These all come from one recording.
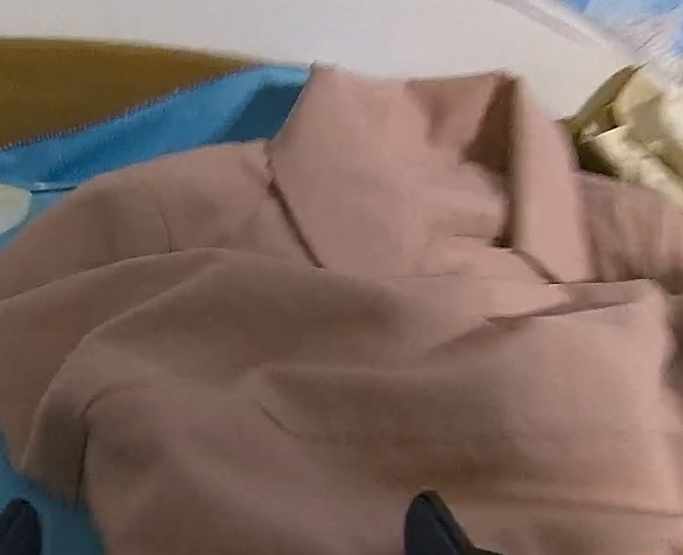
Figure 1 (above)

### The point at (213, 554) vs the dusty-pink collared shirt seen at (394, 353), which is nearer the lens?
the point at (213, 554)

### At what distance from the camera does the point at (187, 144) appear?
12.0 inches

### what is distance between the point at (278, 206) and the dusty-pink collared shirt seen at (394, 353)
3.8 inches

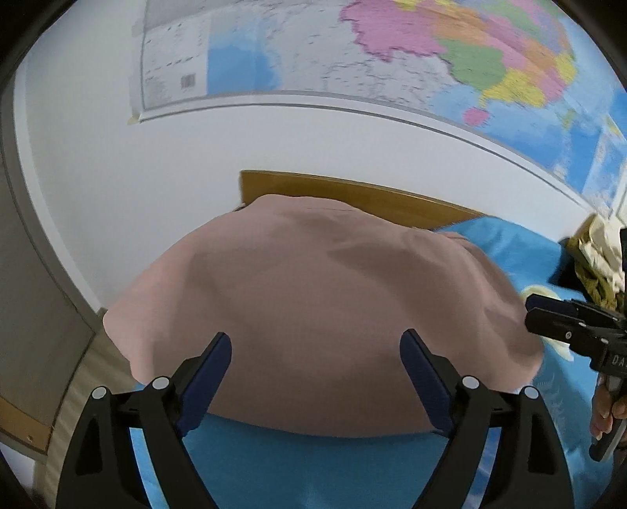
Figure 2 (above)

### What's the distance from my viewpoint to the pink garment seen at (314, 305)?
6.7 inches

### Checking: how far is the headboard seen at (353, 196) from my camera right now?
12.3 inches

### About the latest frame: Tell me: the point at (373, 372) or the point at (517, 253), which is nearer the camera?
the point at (373, 372)

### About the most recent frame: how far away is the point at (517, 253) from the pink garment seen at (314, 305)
13.7 inches

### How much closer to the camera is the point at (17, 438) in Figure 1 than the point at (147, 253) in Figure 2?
14.1 inches

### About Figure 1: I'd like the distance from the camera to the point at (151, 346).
5.7 inches

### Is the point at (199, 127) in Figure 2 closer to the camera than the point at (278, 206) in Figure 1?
no

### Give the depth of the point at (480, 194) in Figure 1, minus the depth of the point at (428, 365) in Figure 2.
9.0 inches

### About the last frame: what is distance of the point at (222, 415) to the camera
5.1 inches

